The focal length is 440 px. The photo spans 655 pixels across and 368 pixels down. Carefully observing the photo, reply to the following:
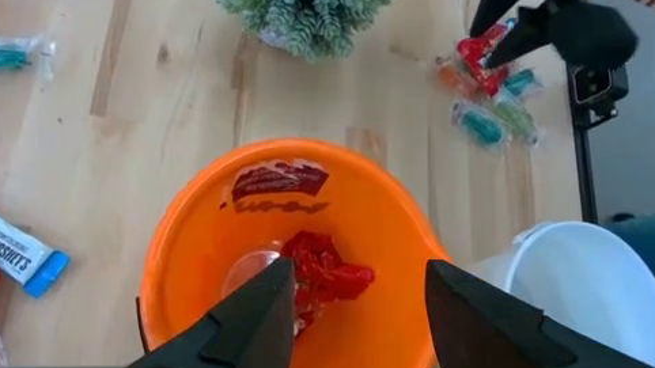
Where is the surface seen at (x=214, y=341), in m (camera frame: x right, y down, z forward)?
(-0.017, 0.023, 0.064)

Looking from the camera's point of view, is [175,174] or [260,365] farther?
[175,174]

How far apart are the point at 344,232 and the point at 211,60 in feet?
0.670

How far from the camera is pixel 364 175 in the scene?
0.268m

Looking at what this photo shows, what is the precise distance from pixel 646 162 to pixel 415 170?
5.772 feet

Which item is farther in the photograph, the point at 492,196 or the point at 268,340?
the point at 492,196

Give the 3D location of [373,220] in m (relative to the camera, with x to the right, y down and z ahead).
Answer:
(0.030, 0.025, 0.293)

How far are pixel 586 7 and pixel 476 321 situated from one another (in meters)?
0.321

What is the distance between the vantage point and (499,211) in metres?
0.446

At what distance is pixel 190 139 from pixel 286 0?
14.0 centimetres

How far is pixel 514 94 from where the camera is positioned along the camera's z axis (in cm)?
49.1

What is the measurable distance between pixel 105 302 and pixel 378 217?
0.693 ft

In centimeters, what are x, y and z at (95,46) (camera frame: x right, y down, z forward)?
(-19.6, -11.6, 37.3)

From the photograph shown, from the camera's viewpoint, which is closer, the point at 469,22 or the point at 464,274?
the point at 464,274

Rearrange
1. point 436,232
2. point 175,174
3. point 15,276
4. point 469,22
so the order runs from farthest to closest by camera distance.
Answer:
point 469,22 > point 436,232 > point 175,174 > point 15,276

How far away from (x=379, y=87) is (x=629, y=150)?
171.0cm

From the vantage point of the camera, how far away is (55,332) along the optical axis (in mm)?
305

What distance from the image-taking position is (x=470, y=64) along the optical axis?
463 millimetres

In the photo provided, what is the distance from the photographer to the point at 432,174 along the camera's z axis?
436mm

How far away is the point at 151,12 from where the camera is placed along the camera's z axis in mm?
397

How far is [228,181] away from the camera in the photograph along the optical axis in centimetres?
25.3

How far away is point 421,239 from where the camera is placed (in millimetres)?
262

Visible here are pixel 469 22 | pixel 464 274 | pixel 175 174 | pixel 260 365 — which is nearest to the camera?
pixel 260 365
